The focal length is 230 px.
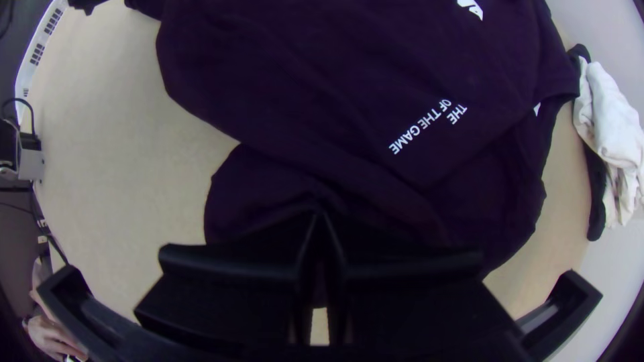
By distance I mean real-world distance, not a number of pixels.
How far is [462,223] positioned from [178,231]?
0.221 m

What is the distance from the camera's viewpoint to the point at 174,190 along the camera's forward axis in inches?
6.26

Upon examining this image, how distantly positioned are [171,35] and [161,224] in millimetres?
156

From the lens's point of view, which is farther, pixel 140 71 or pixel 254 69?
pixel 140 71

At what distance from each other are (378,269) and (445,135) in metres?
0.120

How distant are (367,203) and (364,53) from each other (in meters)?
0.099

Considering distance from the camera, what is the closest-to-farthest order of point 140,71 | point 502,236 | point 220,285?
point 220,285 → point 502,236 → point 140,71

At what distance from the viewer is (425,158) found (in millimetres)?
134

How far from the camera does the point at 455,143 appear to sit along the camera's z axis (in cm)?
13.0

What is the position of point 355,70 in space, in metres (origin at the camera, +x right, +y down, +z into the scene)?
(0.022, -0.055, 0.145)

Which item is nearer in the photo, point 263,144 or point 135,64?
point 263,144

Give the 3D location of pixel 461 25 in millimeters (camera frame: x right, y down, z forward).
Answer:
(129, -119, 161)

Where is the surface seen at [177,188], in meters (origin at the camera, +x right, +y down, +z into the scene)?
(-0.118, 0.029, 0.159)

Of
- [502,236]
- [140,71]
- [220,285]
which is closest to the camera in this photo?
[220,285]

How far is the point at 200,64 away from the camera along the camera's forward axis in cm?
13.9

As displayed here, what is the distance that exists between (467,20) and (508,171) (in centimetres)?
14.5

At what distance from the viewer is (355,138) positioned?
0.140m

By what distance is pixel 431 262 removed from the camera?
0.124ft

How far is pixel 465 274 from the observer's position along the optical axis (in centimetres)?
3.7

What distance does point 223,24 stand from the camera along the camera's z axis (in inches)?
5.57

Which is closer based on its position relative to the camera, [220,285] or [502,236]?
[220,285]

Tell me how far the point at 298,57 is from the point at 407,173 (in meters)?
0.103

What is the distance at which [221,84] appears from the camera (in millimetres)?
142
